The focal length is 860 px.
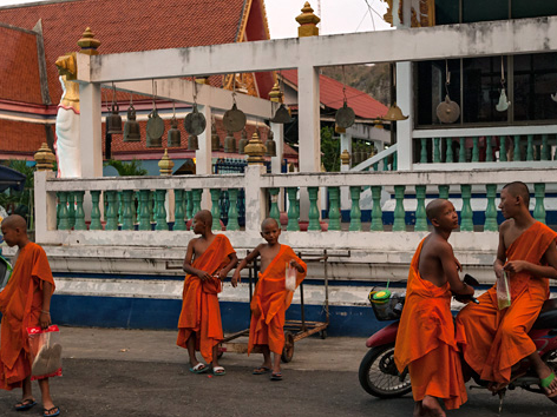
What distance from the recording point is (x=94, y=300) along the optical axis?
10098 mm

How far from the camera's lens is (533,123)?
40.0 ft

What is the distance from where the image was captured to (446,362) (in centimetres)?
545

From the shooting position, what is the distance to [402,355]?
5561 millimetres

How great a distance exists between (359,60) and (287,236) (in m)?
1.99

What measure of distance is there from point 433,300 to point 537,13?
7958 millimetres

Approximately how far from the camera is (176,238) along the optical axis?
9672 mm

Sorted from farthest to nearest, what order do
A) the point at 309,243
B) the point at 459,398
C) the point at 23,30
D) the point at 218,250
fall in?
the point at 23,30
the point at 309,243
the point at 218,250
the point at 459,398

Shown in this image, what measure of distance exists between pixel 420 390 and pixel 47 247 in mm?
6111

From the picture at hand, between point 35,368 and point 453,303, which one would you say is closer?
point 35,368

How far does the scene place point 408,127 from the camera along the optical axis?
42.3 ft

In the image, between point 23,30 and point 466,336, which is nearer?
point 466,336

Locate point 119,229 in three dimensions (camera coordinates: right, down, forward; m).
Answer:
(-1.87, 0.24, 10.19)

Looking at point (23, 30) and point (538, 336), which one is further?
point (23, 30)

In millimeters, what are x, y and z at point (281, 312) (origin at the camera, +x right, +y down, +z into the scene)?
(25, 881, 7248)

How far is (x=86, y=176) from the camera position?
10366 millimetres

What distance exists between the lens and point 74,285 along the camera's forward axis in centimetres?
1024

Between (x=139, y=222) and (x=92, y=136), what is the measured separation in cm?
121

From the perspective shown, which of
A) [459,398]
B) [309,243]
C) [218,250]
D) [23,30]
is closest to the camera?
[459,398]

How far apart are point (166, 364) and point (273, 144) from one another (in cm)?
647

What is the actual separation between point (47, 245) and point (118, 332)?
148 centimetres

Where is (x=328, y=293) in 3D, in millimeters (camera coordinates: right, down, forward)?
(522, 891, 8934)

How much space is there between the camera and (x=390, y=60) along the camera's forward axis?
8.83 metres
